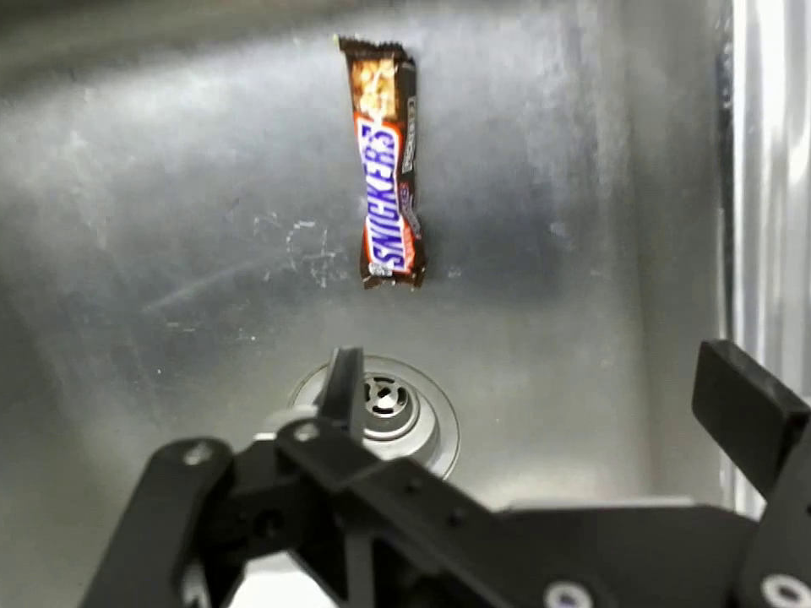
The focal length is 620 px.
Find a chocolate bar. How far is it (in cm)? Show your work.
Position in the image: (384, 168)
Edge pixels: (375, 43), (400, 281)
Size in the image = sqrt((400 - 375)**2 + (281 - 43)**2) = 239 px
Physical size ~ 12.4 cm
Depth = focal length * physical size / size in the image = 620 * 12.4 / 239 = 32.2 cm
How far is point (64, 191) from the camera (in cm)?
35.3
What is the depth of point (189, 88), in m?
0.328
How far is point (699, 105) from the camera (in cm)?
22.2
